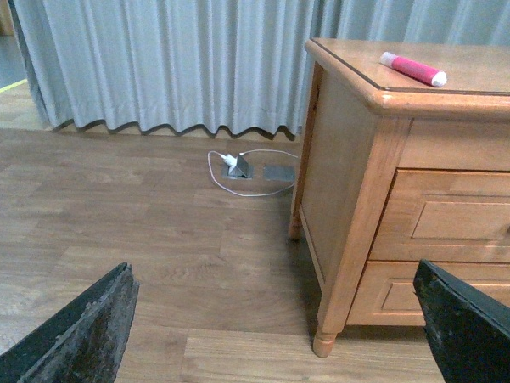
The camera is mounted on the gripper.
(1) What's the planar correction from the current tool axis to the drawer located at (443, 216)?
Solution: right 10.5 inches / down 6.6 inches
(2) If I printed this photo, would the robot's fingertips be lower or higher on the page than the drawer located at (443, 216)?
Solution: lower
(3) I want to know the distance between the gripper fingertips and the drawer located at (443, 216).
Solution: 17.4 inches
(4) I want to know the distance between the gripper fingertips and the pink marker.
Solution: 14.7 inches
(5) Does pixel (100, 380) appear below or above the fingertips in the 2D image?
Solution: below
